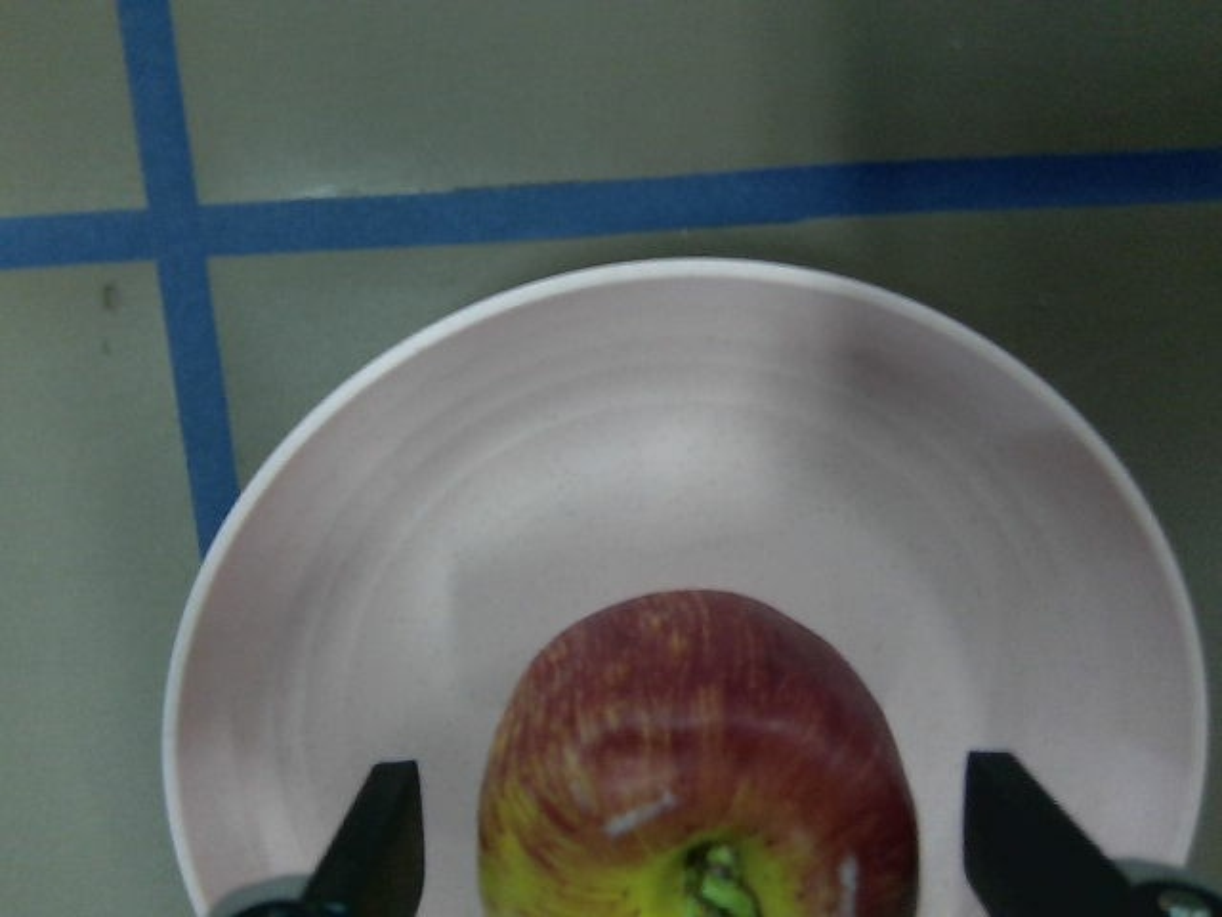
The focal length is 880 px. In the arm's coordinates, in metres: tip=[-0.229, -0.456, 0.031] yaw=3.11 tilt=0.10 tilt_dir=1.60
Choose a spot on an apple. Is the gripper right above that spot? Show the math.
Apple: at (694, 763)
Going straight down, the gripper lands at: (684, 778)
Gap right in the picture ≈ -0.002 m
Gap up in the picture ≈ 0.023 m
Picture right, in the arm's axes = (cos(yaw), sin(yaw)) = (cos(3.11), sin(3.11)) = (-1.000, 0.032)
Picture up, in the arm's axes = (-sin(yaw), cos(yaw)) = (-0.032, -1.000)
Move = gap right × picture right + gap up × picture up = -0.002 × (-1.000, 0.032) + 0.023 × (-0.032, -1.000) = (0.001, -0.023) m
New position = tip + move = (-0.229, -0.456) + (0.001, -0.023) = (-0.228, -0.479) m
Length of the move = √(0.001² + (-0.023)²) = 0.023 m
Lined up (within 0.02 m)? 0.023 ≥ 0.02, so no
